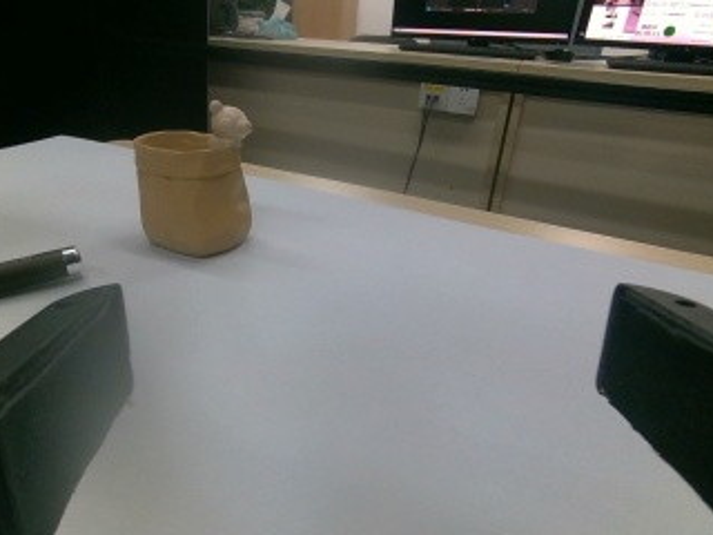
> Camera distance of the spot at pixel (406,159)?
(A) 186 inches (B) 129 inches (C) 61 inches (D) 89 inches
C
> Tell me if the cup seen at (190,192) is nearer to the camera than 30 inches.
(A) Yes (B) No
A
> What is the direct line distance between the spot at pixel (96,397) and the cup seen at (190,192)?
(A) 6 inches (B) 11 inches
B
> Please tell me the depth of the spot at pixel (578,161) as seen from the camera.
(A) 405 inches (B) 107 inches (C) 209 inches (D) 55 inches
D
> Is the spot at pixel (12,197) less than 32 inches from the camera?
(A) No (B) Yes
B
